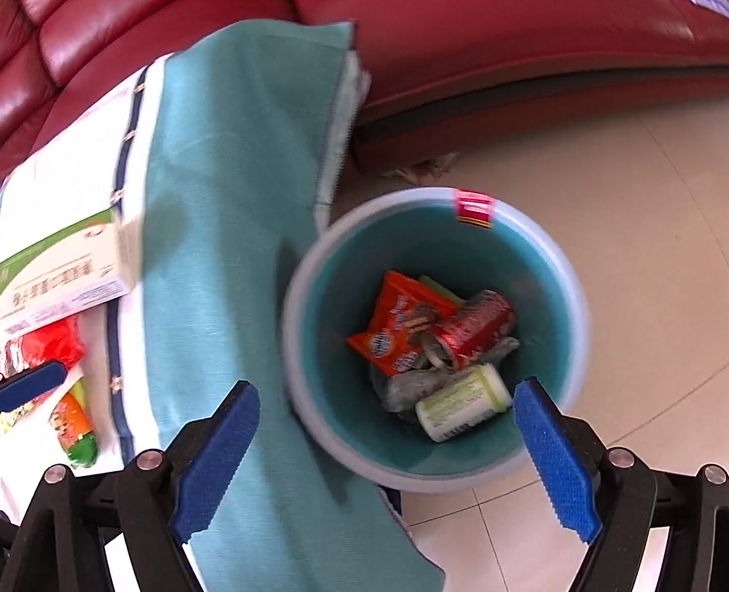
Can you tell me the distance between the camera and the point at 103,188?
30.8 cm

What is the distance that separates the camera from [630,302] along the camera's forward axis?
2.028 ft

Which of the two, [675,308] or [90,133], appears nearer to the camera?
[90,133]

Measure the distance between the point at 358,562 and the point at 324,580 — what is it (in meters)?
0.043

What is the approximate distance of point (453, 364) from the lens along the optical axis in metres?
0.374

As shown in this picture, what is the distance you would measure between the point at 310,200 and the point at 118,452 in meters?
0.337

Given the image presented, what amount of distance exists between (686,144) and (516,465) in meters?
1.050

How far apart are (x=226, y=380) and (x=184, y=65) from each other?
36.9 cm

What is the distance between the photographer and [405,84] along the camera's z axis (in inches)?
16.77

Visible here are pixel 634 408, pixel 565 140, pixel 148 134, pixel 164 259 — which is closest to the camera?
pixel 164 259

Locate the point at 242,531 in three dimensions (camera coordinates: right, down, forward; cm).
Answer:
(-8.0, 15.0, 19.2)

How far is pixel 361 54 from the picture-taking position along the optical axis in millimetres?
393

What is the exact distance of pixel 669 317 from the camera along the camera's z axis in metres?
0.588

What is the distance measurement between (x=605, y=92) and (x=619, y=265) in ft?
1.185

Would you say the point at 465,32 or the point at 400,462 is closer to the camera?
the point at 400,462

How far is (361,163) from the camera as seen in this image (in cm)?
60.5

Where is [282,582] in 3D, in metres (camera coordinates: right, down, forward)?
(-0.055, 0.182, 0.179)

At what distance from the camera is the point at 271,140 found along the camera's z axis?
37.3 centimetres

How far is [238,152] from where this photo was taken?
29.2 centimetres

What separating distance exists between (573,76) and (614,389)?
0.589 m

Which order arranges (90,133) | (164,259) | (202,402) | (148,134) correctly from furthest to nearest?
(90,133), (148,134), (164,259), (202,402)

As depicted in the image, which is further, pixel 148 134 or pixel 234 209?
pixel 148 134

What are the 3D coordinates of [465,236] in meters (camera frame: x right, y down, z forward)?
(0.092, -0.054, 0.325)
